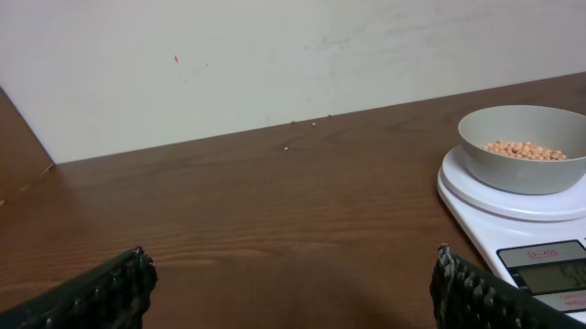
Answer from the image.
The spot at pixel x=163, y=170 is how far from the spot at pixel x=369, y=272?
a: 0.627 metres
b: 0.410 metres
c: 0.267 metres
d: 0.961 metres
b
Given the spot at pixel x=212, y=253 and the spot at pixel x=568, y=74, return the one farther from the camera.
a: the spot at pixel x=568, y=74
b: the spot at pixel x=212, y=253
a
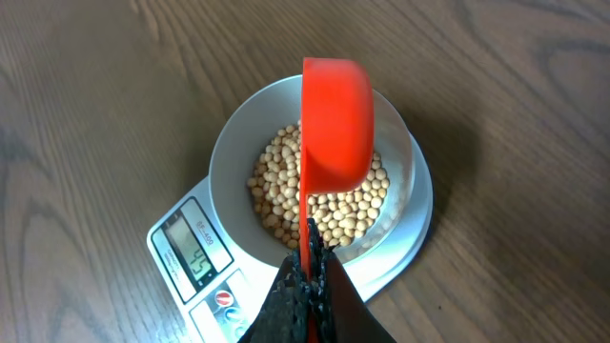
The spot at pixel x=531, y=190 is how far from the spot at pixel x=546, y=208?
0.015 metres
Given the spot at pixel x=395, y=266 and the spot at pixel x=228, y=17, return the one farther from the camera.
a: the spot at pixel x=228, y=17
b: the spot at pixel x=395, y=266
a
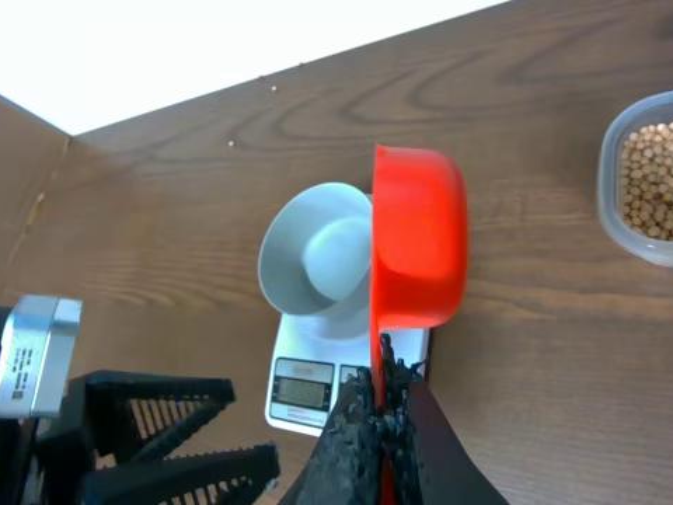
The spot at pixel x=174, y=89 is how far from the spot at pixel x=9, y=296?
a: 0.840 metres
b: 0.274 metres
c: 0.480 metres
c
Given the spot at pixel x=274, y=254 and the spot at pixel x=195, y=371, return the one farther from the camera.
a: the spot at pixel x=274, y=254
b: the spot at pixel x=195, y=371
b
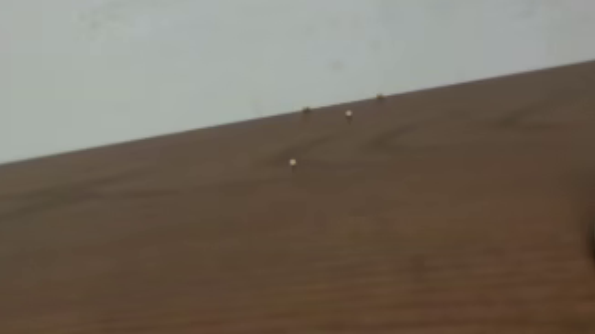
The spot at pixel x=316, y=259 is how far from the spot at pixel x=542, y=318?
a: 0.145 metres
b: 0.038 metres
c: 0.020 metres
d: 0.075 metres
a
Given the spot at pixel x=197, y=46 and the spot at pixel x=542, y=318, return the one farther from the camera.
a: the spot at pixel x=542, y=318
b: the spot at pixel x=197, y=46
b
